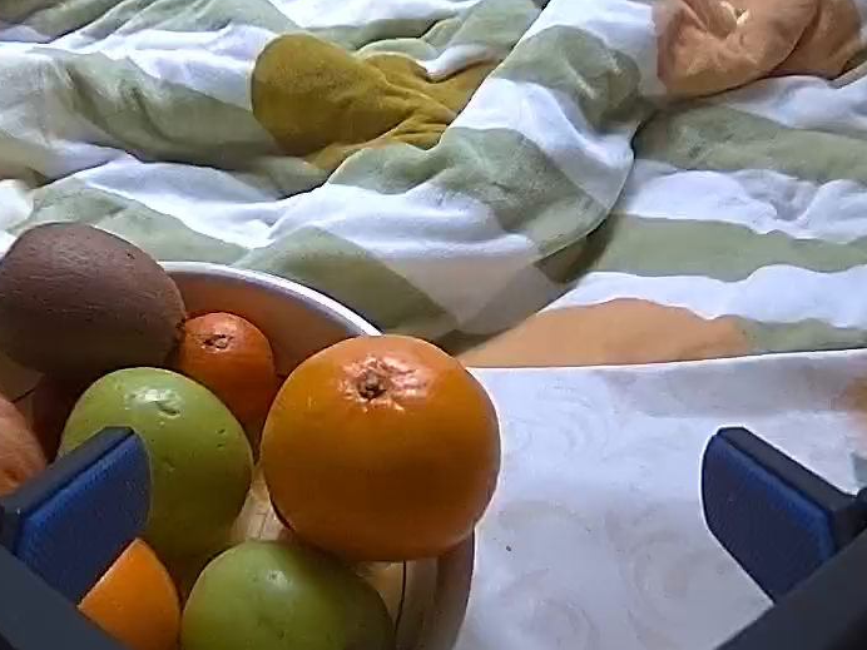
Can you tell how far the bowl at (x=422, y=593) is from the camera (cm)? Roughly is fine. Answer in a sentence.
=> The range from the camera to the bowl at (x=422, y=593) is 22cm.
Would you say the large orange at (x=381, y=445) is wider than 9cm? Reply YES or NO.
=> NO.
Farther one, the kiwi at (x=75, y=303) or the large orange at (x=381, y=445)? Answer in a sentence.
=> Between the kiwi at (x=75, y=303) and the large orange at (x=381, y=445), the greater distance from the camera belongs to the kiwi.
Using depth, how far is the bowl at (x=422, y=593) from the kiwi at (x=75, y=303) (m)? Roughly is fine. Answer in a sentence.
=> Between the bowl at (x=422, y=593) and the kiwi at (x=75, y=303), the distance is 0.13m.
